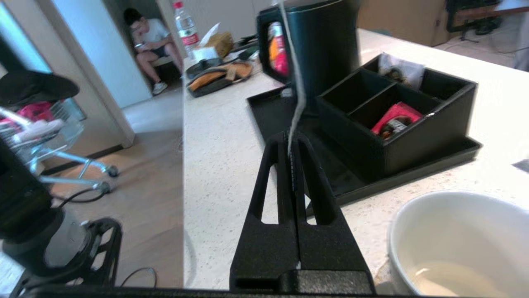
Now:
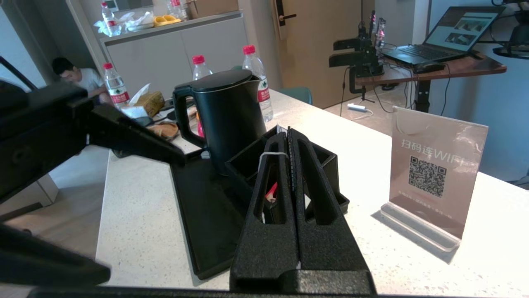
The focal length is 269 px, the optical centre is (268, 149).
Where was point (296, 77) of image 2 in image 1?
[368, 20]
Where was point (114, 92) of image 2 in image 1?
[184, 34]
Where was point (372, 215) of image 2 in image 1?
[514, 164]
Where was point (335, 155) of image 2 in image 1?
[474, 85]
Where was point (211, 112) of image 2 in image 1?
[303, 37]
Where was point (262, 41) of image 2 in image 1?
out of view
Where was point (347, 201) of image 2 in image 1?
[478, 145]
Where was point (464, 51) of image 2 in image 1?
out of view
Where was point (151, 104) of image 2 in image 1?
[221, 45]
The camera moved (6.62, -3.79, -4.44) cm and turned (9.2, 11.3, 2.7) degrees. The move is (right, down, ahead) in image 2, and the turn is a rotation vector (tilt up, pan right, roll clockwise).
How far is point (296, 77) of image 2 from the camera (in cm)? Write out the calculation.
In image 1: (368, 20)
Lens distortion: small
Corrected for the turn = (368, 20) rotated by (-9.2, -11.3, -2.7) degrees = (302, 72)
Disparity in x = 302 - 296 = 6 px, too small to triangulate
Estimated depth ≈ 252.4 cm
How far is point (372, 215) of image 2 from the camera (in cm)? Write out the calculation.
In image 1: (514, 164)
Lens distortion: small
Corrected for the turn = (514, 164) rotated by (-9.2, -11.3, -2.7) degrees = (435, 194)
Disparity in x = 435 - 372 = 63 px
Pixels from centre = 435 - 268 = 167 px
Depth = (focal length × move right - pixels from centre × move ahead) / disparity = (269 × 6.62 - 167 × (-4.44)) / 63 = (1780.78 - (-741.48)) / 63 = 2522.26 / 63 = 40.0 cm
